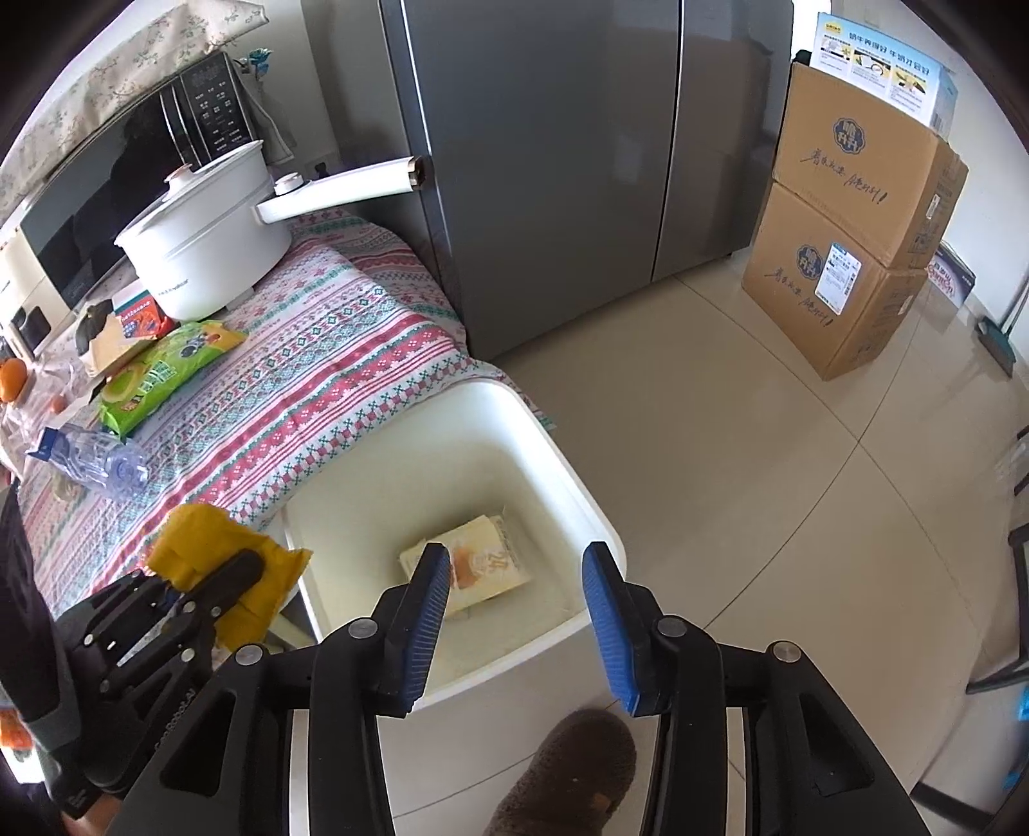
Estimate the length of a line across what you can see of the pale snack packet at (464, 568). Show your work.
Physical span ≈ 9.7 cm
Endpoints: (449, 531), (479, 602)
Span in the image = √((479 - 449)² + (602 - 531)²) = 77 px
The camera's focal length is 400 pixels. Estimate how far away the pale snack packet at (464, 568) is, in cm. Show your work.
Depth = focal length · physical span / span in the image = 400 · 9.7 / 77 = 50.4 cm
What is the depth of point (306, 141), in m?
0.619
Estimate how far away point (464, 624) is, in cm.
47.4
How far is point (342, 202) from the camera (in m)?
0.345
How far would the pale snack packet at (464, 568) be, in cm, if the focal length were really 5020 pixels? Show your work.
Depth = focal length · physical span / span in the image = 5020 · 9.7 / 77 = 632.4 cm
